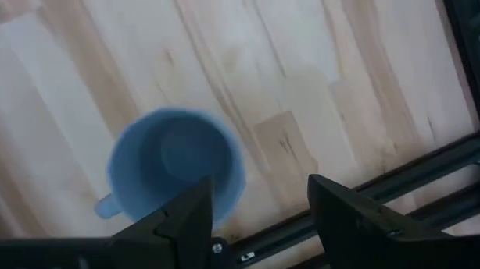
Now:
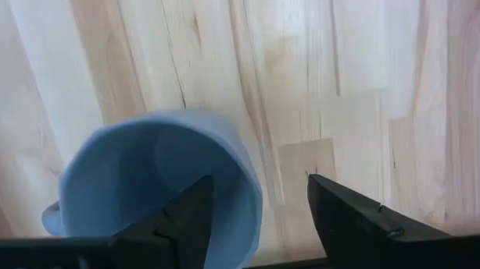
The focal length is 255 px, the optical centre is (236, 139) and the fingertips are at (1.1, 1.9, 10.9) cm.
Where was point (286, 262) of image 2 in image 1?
[286, 220]
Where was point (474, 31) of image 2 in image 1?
[365, 11]
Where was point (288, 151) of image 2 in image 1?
[261, 128]
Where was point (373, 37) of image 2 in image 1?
[295, 30]
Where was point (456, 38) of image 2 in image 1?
[354, 18]
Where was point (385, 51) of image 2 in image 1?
[308, 38]
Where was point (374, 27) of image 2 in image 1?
[294, 23]
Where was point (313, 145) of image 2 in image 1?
[278, 119]
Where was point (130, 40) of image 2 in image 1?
[123, 77]
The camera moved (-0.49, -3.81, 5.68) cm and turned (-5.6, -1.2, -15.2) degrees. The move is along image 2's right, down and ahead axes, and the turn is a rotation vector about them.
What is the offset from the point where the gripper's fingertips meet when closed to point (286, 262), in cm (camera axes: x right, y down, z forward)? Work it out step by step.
Same point in image 1: (286, 220)
Lens distortion: small
With the camera's turn undone = (286, 220) rotated by (5.6, 1.2, 15.2) degrees = (271, 204)
Disparity in y = 204 - 262 = -58 px
Pixels from centre = 204 - 139 = 65 px
Depth = (focal length * move down - pixels from centre * move ahead) / disparity = (255 * (-3.81) - 65 * 5.68) / (-58) = (-971.55 - 369.2) / (-58) = -1340.75 / (-58) = 23.1 cm
Right of the camera = (x - centre x) * depth / focal length = (286 - 236) * 23.1 / 255 = 4.5 cm
Down from the camera = (y - centre y) * depth / focal length = (262 - 139) * 23.1 / 255 = 11.1 cm
From the fingertips = (right, down, depth) - fingertips = (4.5, 11.1, 23.1) - (1.1, 1.9, 10.9) = (3.4, 9.2, 12.2) cm
Between the fingers? no
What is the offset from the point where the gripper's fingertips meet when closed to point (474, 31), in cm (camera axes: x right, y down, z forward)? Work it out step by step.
Same point in image 1: (365, 11)
Lens distortion: small
With the camera's turn undone = (365, 11) rotated by (5.6, 1.2, 15.2) degrees = (413, 19)
Disparity in x = 413 - 474 = -61 px
Pixels from centre = 413 - 236 = 177 px
Depth = (focal length * move right - pixels from centre * move ahead) / disparity = (255 * (-0.49) - 177 * 5.68) / (-61) = (-124.95 - 1005.36) / (-61) = -1130.31 / (-61) = 18.5 cm
Right of the camera ~ 17.4 cm
Down from the camera ~ -7.9 cm
From the fingertips = (right, down, depth) - fingertips = (17.4, -7.9, 18.5) - (1.1, 1.9, 10.9) = (16.3, -9.8, 7.6) cm
Between the fingers? no
